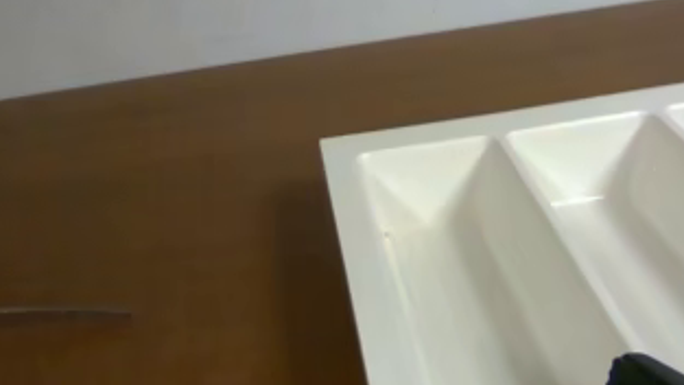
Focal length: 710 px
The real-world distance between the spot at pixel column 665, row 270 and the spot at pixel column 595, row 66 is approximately 22.3 centimeters.
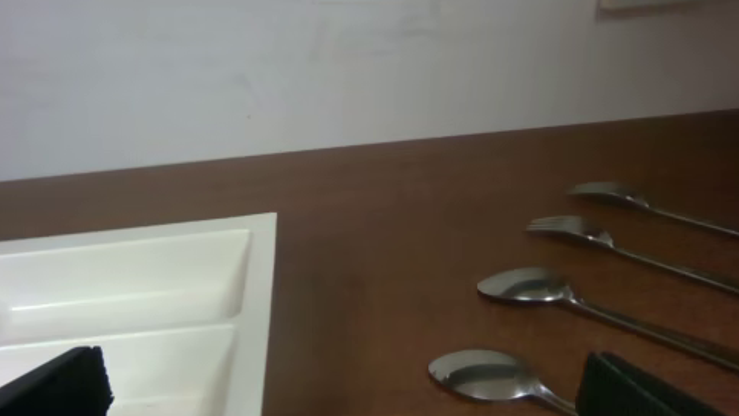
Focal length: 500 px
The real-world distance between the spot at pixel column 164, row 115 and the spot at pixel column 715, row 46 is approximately 68.4 centimeters.
